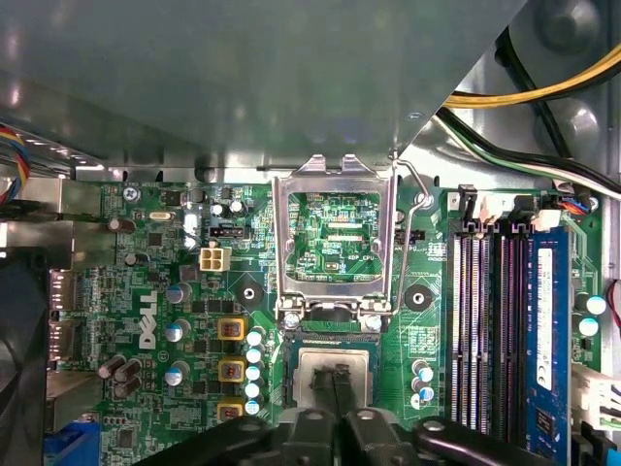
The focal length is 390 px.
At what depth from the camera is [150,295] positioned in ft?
0.573

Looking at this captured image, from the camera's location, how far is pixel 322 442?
9.1 cm

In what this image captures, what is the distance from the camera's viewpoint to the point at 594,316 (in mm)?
163

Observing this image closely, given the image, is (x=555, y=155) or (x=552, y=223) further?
(x=555, y=155)

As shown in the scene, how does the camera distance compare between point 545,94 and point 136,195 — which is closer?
point 545,94

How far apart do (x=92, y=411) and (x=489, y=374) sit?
17.9 centimetres

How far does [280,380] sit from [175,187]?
9.9 cm

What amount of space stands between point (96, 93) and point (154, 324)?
11.1cm

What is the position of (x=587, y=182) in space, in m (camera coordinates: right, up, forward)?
(0.117, 0.024, 0.160)

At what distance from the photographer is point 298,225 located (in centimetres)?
17.3

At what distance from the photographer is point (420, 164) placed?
181mm

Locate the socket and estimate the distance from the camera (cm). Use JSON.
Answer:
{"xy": [289, 387], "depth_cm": 16.7}

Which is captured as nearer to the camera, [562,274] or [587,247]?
[562,274]

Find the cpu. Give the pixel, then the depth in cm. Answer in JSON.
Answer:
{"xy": [311, 358], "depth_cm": 16.5}

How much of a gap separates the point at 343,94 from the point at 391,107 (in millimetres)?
15

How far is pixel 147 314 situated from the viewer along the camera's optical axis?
0.174 meters

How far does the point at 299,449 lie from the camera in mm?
88

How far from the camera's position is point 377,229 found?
171 millimetres

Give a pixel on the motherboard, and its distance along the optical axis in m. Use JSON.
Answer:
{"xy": [166, 291], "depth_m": 0.174}

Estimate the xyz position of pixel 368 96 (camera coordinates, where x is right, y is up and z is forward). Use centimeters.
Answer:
(1.4, 3.4, 9.3)
